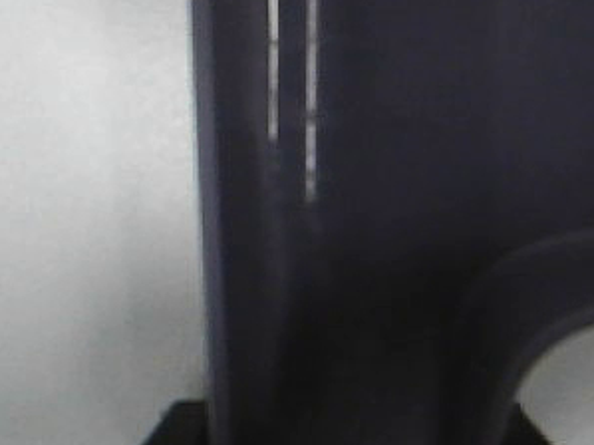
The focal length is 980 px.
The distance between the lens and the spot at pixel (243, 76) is 4.6 inches.
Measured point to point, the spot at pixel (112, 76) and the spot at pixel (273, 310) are 1.3 inches apart.
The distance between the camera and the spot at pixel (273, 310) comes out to 4.8 inches.
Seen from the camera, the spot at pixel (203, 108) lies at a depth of 4.6 inches.
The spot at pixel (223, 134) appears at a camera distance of 4.6 inches.
